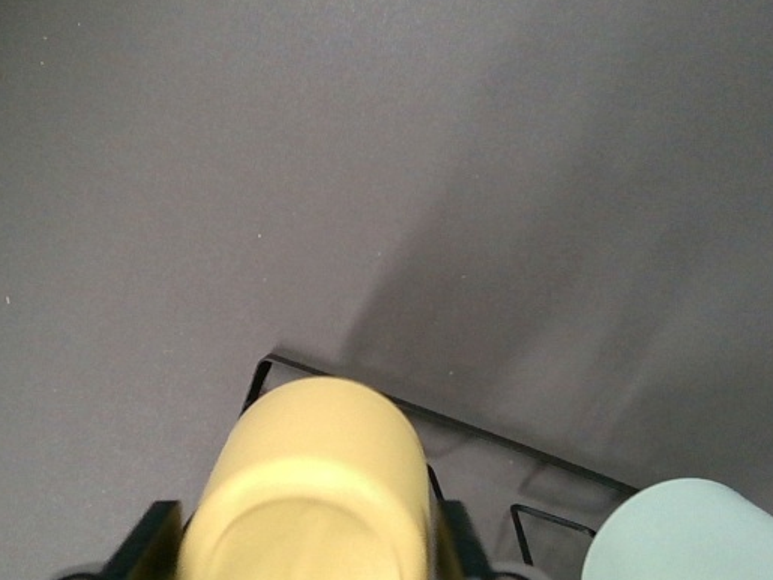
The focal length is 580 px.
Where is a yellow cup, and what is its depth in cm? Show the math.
Pixel: (302, 565)
Edge pixels: (186, 531), (427, 531)
Size in pixels = 427 - 186 = 241 px
Actual size: about 5.6 cm
Distance = focal length * actual size / size in pixels = 580 * 5.6 / 241 = 13.5 cm
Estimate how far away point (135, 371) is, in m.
0.303
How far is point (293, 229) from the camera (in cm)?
29.1
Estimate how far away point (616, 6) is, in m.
0.271
